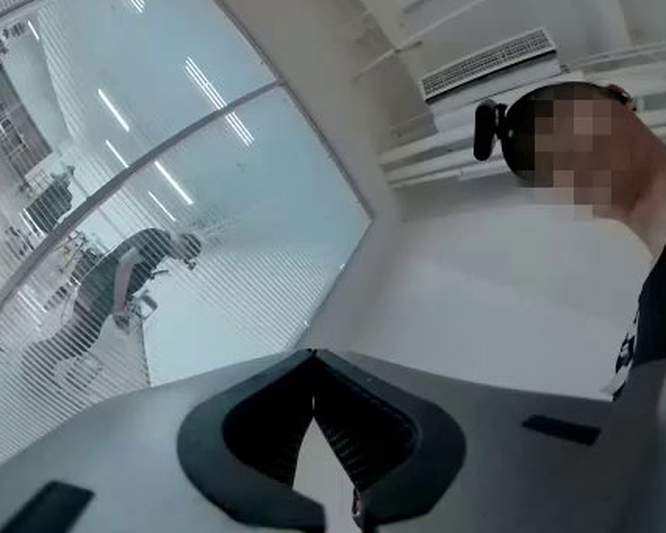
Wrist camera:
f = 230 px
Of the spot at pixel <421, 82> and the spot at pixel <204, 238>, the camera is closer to the spot at pixel <204, 238>.
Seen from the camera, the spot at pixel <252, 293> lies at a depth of 38.4 inches.
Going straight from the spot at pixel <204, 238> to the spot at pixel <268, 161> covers 18.1 inches.
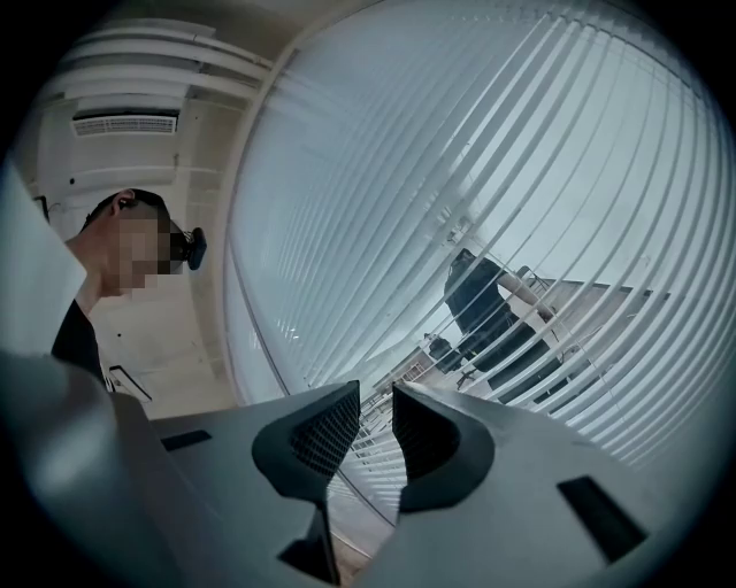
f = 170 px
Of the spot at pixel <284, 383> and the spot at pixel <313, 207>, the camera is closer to the spot at pixel <313, 207>.
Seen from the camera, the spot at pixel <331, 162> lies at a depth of 10.0 inches.
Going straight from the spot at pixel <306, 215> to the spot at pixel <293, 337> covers 11.0 inches.
